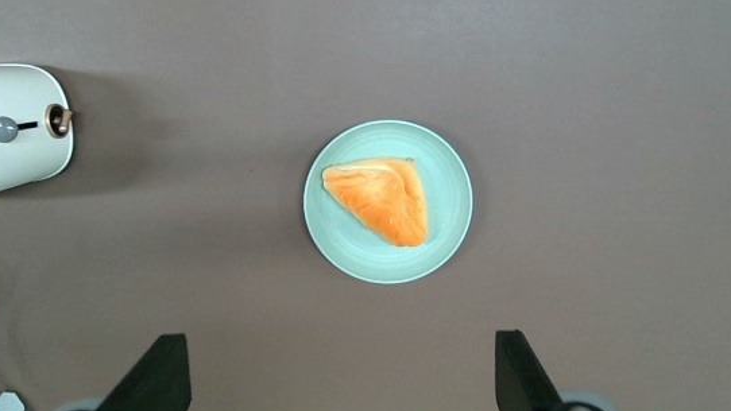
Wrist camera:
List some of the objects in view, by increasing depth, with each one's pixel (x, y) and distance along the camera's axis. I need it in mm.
golden bread slice: [387, 196]; 594 mm
light green plate: [348, 245]; 634 mm

